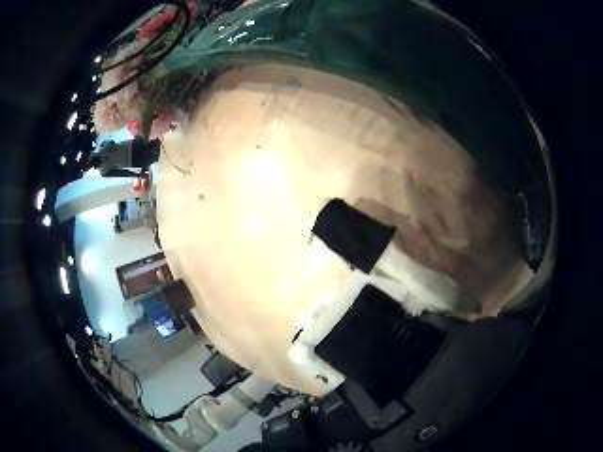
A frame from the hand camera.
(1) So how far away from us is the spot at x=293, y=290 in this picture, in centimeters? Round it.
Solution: Roughly 10 cm.
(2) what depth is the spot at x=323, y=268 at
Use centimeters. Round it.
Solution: Roughly 9 cm.
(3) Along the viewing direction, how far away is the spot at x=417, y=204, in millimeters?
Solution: Roughly 52 mm.
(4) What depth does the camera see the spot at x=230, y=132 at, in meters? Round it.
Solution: Roughly 0.10 m.
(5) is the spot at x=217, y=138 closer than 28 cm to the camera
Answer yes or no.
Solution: Yes.
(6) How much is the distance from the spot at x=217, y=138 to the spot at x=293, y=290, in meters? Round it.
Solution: Roughly 0.16 m.
